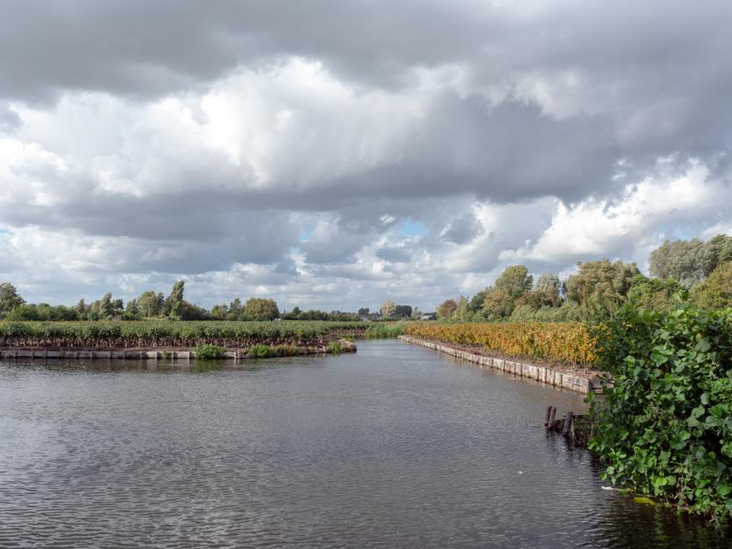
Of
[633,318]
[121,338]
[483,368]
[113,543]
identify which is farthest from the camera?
[121,338]

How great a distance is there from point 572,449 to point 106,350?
35.2 metres

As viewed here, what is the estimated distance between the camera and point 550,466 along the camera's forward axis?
11646 mm

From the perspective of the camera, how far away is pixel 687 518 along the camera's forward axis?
870cm

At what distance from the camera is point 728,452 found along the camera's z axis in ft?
22.9

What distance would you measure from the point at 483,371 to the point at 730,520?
25.5 m

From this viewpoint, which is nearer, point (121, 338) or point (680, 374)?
point (680, 374)

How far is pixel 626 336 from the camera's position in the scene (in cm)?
945

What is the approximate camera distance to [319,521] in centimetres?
808

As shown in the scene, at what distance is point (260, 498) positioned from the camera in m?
9.03

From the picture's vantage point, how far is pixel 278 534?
755 cm

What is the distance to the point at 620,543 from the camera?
7661mm

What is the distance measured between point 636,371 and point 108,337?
42.9 meters

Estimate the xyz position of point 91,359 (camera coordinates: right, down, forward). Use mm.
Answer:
(-18320, 5720, 37210)

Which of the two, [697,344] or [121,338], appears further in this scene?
[121,338]

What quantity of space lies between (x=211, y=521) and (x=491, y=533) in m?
3.91

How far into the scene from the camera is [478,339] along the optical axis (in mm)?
46770

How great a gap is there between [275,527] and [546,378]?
72.9ft

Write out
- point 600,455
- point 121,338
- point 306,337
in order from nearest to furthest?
point 600,455 → point 121,338 → point 306,337

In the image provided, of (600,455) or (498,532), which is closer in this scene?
(498,532)

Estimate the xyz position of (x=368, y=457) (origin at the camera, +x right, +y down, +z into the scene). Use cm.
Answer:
(4, 387, 1202)

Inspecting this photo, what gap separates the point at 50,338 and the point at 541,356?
3687 centimetres

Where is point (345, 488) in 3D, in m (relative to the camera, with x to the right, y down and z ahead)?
(-0.36, 3.67, 9.70)
